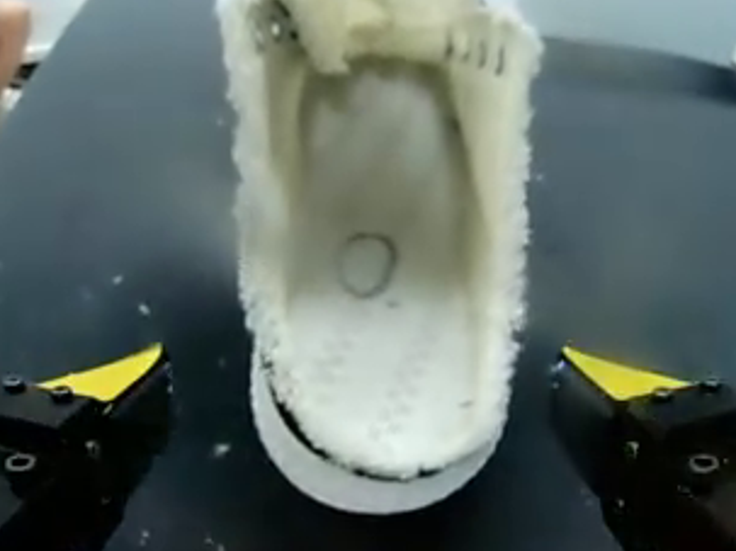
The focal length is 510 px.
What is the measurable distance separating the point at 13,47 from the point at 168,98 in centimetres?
122.6

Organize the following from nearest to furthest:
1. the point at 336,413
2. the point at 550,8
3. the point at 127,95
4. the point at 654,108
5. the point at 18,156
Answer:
the point at 336,413, the point at 18,156, the point at 127,95, the point at 654,108, the point at 550,8

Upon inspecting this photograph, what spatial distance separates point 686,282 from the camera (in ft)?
0.705

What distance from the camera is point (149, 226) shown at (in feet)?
0.661

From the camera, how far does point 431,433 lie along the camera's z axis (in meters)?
0.146

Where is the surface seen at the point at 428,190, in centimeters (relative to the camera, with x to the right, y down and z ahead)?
(2.5, -3.4, 20.7)

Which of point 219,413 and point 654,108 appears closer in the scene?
point 219,413

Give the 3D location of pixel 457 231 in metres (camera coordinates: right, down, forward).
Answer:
(0.036, -0.017, 0.203)

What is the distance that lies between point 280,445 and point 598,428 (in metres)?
0.086

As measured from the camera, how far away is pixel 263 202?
0.132 m

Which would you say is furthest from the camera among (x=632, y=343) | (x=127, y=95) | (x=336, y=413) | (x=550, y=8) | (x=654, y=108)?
(x=550, y=8)

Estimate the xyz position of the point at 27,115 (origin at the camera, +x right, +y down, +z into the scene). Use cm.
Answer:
(-19.8, -8.3, 24.0)

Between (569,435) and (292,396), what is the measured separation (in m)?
0.062

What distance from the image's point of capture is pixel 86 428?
0.253 ft

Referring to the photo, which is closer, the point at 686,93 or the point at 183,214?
the point at 183,214

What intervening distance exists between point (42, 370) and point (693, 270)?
285mm

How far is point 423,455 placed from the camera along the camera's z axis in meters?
0.108

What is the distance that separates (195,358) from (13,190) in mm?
134

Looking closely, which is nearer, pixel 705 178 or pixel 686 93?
pixel 705 178

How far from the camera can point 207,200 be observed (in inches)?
8.47

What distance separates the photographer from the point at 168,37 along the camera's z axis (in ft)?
1.021

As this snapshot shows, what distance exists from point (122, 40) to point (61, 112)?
9.5 centimetres

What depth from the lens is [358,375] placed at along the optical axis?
157 millimetres
